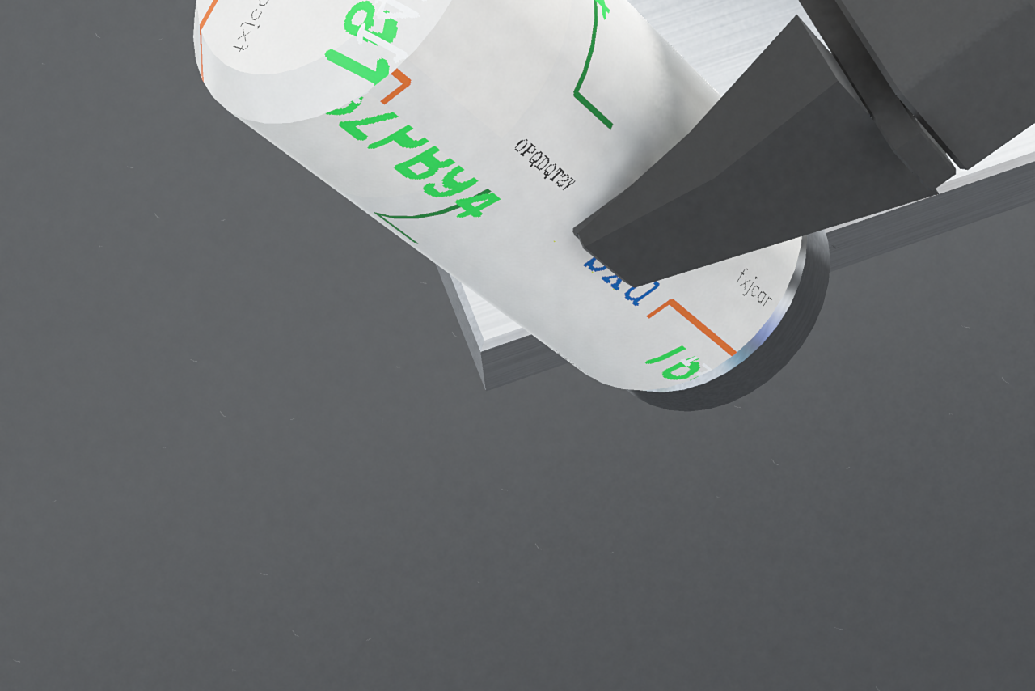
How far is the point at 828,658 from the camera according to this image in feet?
4.189

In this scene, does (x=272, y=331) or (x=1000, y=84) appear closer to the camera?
(x=1000, y=84)

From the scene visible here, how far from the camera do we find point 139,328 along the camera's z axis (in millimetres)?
1399

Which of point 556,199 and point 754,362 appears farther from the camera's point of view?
point 754,362

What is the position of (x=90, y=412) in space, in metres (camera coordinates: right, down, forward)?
(-0.273, 0.043, 1.373)

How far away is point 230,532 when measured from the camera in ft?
4.367

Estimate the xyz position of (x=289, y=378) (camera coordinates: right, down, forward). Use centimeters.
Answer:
(-14.6, 2.1, 137.8)

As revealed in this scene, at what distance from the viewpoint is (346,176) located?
1.227ft

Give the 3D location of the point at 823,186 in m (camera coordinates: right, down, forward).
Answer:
(0.054, -0.028, 0.379)

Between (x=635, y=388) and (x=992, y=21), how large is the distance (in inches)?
4.93

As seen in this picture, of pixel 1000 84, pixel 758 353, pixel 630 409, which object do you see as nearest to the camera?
pixel 1000 84

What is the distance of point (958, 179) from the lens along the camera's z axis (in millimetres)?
626

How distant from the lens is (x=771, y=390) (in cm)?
135.8

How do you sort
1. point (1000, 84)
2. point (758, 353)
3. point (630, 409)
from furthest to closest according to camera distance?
point (630, 409)
point (758, 353)
point (1000, 84)

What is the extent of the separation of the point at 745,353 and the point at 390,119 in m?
0.116

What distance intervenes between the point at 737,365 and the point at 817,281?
2.5 cm

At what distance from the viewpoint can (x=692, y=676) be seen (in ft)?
4.186

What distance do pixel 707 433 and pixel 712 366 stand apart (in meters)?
0.915

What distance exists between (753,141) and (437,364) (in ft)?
3.333

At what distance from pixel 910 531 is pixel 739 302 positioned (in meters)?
0.914

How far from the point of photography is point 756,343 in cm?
44.2

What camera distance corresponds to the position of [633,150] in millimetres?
389
